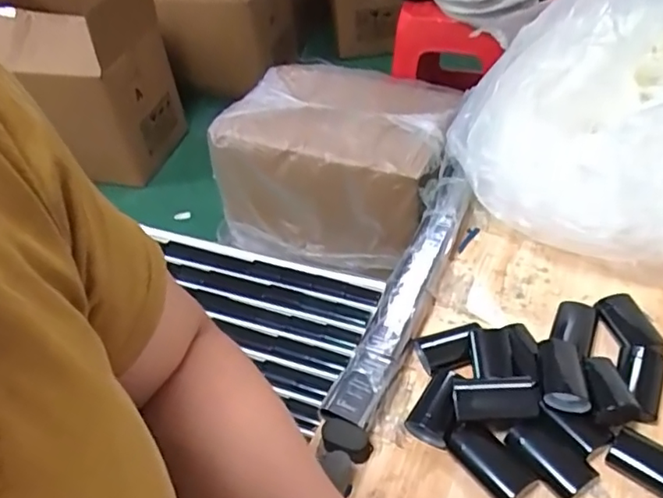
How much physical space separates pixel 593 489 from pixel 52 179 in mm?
392

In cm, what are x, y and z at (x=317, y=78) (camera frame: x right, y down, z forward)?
(-3.8, -45.3, 155.4)

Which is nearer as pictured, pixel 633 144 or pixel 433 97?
pixel 633 144

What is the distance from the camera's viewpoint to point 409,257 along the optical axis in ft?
1.83

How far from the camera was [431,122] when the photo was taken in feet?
4.20

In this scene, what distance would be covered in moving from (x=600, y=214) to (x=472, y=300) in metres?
0.13

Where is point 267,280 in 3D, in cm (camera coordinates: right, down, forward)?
(-10.6, 5.3, 97.3)

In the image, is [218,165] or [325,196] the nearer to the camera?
[325,196]

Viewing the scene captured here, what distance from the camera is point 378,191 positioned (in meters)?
1.25

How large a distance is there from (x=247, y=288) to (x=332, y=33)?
210.3 centimetres

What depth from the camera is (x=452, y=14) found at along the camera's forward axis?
1.53 m

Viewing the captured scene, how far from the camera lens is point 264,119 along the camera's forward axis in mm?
1392

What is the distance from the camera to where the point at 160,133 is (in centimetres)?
199.9

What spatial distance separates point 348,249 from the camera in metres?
1.36

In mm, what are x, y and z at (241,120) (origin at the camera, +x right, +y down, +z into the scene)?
(-216, -307, 1399)

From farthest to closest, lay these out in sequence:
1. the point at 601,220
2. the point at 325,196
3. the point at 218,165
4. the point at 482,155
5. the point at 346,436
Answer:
the point at 218,165
the point at 325,196
the point at 482,155
the point at 601,220
the point at 346,436

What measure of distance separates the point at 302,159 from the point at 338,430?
932mm

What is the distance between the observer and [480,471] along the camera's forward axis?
0.42 meters

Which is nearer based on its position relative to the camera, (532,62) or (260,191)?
(532,62)

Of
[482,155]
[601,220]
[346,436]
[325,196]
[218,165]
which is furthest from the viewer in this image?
[218,165]

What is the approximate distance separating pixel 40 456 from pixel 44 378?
0.03 m

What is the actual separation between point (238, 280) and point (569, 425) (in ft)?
2.10

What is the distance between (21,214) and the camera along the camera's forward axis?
0.22 meters
